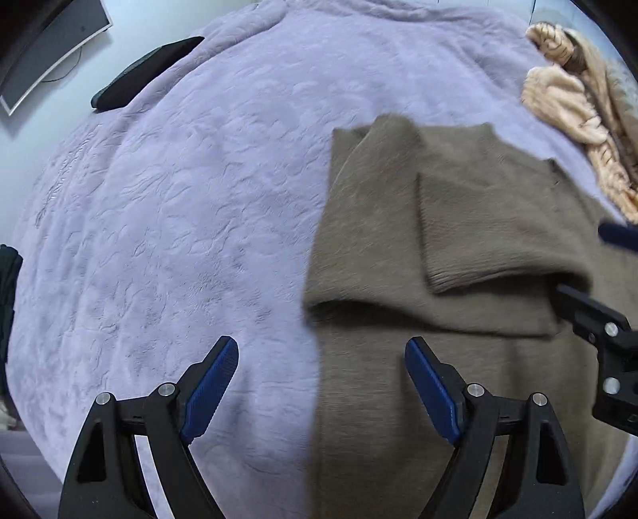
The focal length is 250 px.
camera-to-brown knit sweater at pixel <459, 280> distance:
0.124 m
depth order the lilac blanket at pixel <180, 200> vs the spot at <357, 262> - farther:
the lilac blanket at pixel <180, 200>
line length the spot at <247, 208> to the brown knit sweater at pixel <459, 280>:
0.153 m
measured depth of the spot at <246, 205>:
0.177 m
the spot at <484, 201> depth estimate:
0.142 m
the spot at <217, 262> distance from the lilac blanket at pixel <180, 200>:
0.078 m
